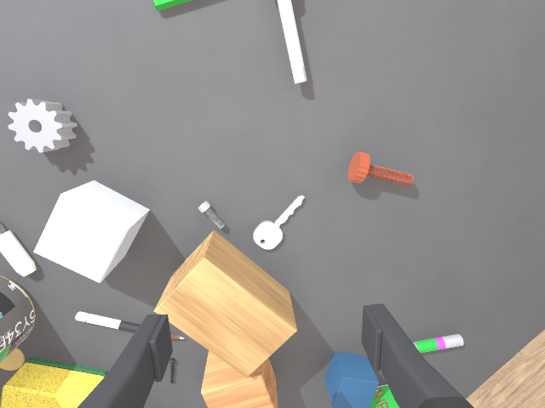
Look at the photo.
Give the 3D distance separating the pen at 112,323 and the bolt at 210,214. [cm] A rough figure will do.
Answer: 13 centimetres
Okay, how far behind the cube at 91,229 does the pen at 112,323 sit, in cm? A rough figure will do.
Answer: 7 centimetres
How much distance lies between the cube at 91,229 and the block at 228,305, point to point, in cm? A rough figure will do.
Answer: 11 centimetres
How far does the camera sit from the block at 228,305, in cm? A rough figure will do.
Answer: 23 centimetres
Nearer to camera: point 157,403, or the key at 273,229?
Answer: the key at 273,229
Along the viewing direction, how far away is point 435,116, in cm? A rough figure will do.
Answer: 26 centimetres
